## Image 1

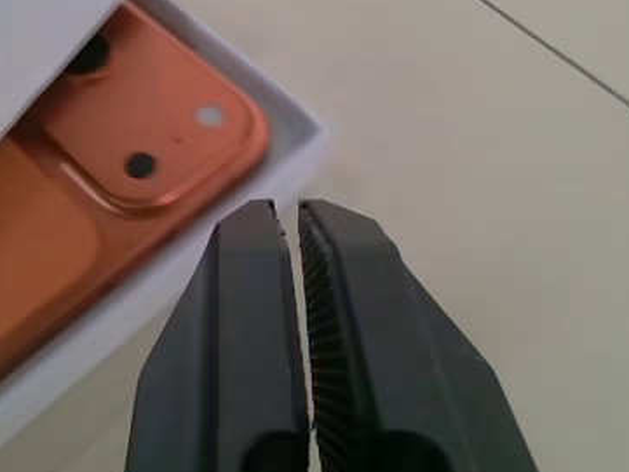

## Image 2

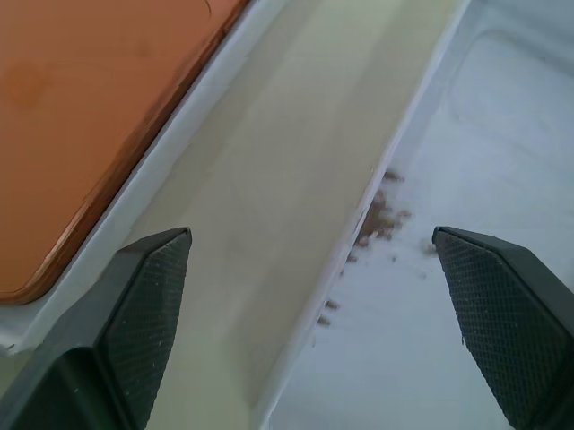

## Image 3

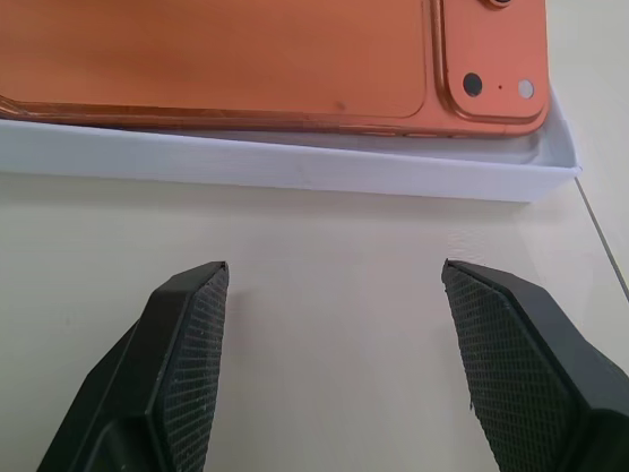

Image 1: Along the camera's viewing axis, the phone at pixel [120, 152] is 0.15 meters out.
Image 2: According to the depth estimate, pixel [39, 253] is 0.10 meters from the camera.
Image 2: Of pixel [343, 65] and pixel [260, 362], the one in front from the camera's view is pixel [260, 362].
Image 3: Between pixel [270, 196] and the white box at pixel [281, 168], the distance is 0.01 meters.
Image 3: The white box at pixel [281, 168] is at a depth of 0.12 meters.
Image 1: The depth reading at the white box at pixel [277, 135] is 0.18 meters.
